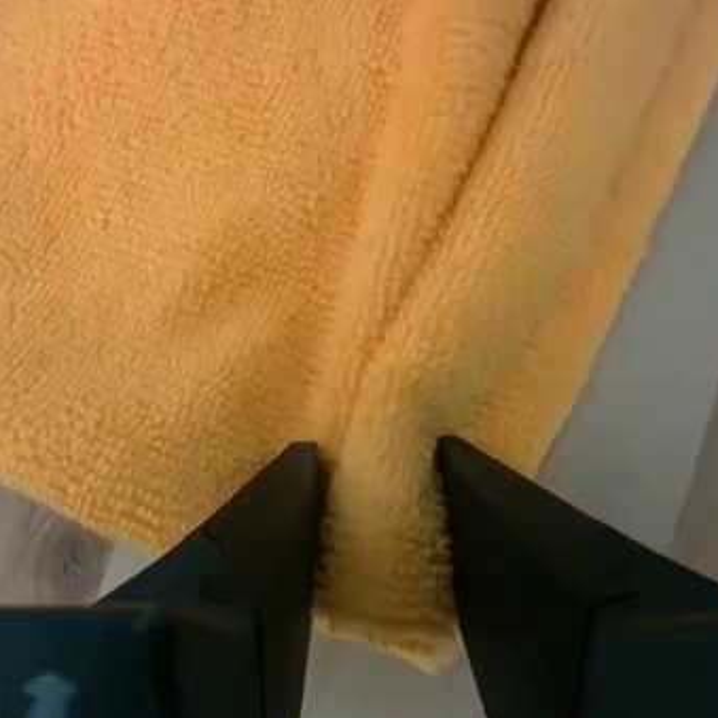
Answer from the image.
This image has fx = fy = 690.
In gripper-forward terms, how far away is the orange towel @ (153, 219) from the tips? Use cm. 2.8 cm
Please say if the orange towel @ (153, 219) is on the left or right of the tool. left
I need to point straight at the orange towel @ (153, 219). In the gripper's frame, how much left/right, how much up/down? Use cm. left by 3.8 cm / up by 3.6 cm
